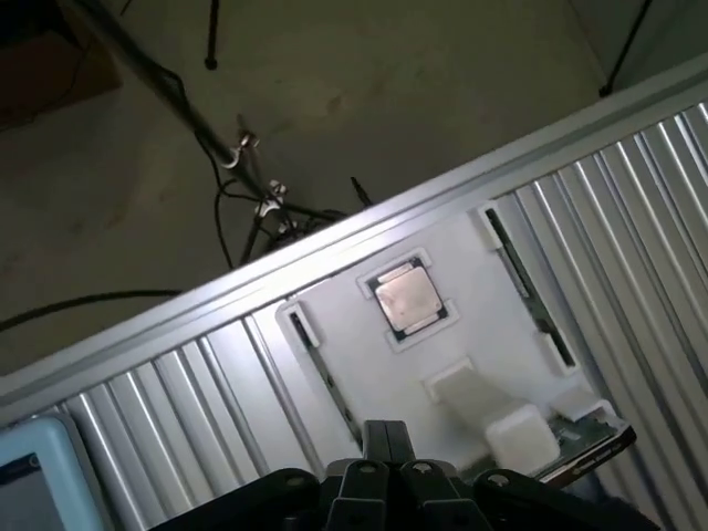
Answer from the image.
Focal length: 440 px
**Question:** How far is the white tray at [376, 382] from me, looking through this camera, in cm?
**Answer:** 34.1 cm from the camera.

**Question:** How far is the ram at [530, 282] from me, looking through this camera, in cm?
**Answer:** 32.5 cm from the camera.

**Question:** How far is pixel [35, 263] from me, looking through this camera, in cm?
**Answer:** 118.9 cm from the camera.

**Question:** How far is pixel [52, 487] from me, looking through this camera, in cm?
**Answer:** 29.8 cm from the camera.

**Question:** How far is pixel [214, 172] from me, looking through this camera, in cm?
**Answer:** 121.8 cm from the camera.

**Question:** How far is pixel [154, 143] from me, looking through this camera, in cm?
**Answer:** 122.4 cm from the camera.

